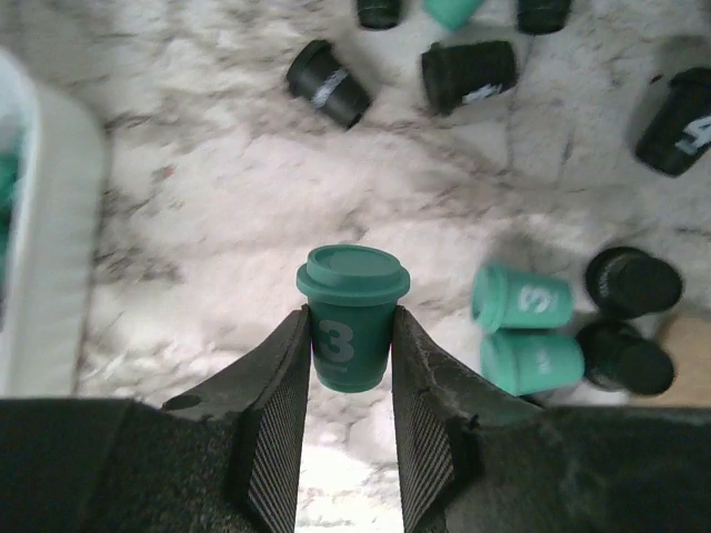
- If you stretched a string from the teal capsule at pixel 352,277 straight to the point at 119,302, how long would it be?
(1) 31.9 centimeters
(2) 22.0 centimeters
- (2)
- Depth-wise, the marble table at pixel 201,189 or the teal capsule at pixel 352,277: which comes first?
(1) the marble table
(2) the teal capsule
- (2)
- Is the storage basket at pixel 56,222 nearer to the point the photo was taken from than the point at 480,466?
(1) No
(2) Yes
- (1)
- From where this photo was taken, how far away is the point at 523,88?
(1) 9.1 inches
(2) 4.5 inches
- (1)
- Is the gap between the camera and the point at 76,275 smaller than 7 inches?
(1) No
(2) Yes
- (1)
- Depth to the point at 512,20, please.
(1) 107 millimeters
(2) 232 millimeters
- (2)
